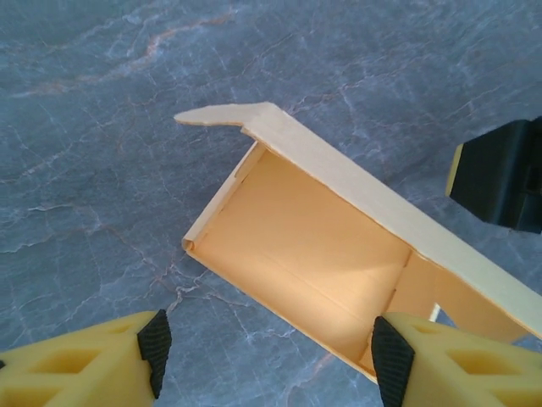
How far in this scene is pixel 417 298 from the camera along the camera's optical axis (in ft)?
0.740

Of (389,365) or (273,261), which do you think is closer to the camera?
(389,365)

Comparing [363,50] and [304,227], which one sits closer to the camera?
[304,227]

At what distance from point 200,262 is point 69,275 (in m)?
0.077

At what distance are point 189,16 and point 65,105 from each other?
121mm

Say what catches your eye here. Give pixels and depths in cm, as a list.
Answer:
- paper box (313, 254): 24.0 cm

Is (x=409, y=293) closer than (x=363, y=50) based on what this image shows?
Yes

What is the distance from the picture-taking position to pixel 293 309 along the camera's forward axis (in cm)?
22.6

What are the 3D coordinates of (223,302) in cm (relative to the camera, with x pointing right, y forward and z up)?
(-2.8, 21.7, -6.4)

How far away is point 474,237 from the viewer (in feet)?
0.928

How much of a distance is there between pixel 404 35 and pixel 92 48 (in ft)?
0.924

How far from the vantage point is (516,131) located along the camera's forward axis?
0.180 metres

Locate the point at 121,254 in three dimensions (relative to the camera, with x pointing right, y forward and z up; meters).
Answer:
(-0.091, 0.208, -0.032)

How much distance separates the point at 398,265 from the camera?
25.4 cm

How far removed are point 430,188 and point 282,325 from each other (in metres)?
0.172

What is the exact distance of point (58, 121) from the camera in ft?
0.721

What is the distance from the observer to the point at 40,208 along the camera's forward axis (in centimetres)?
20.4

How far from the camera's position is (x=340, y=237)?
0.814 ft
